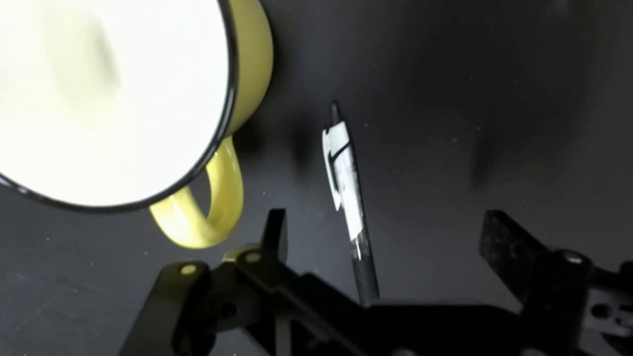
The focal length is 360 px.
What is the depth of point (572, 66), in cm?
17.3
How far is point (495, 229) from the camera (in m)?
0.148
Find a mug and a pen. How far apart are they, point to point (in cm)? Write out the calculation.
Mug: at (252, 64), depth: about 13.7 cm
Pen: at (351, 203), depth: about 19.7 cm
Difference in the image plane: about 7.1 cm
Depth difference = 19.7 - 13.7 = 6.0 cm
Straight-line distance = sqrt(difference in the image plane^2 + depth difference^2) = sqrt(7.1^2 + 6.0^2) = 9.3 cm
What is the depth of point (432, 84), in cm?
17.9
